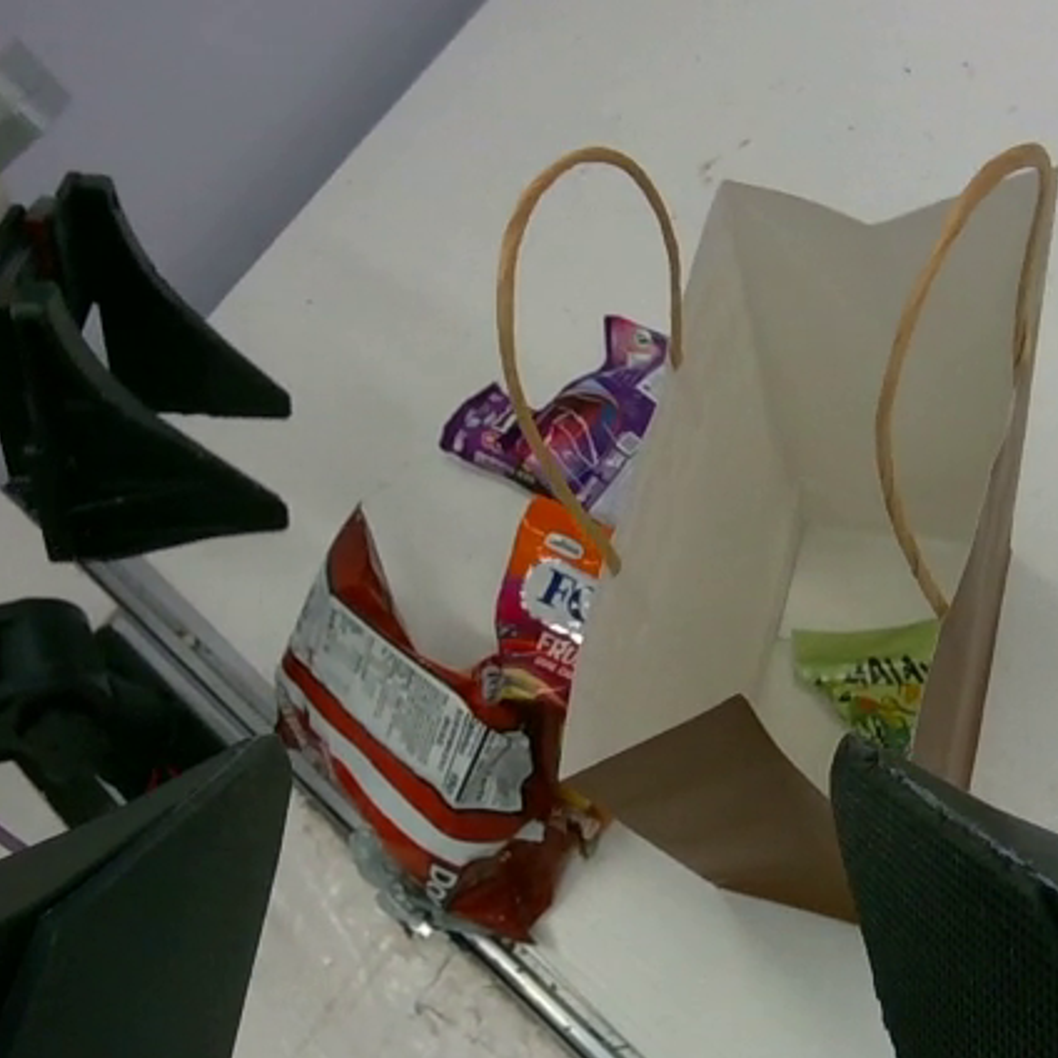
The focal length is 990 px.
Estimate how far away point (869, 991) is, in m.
0.46
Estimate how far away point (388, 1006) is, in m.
0.53
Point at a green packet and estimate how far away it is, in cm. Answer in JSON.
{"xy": [872, 674], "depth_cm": 49.6}
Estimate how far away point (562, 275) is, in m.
0.69
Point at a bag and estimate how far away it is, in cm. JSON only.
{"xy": [827, 462], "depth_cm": 47.3}
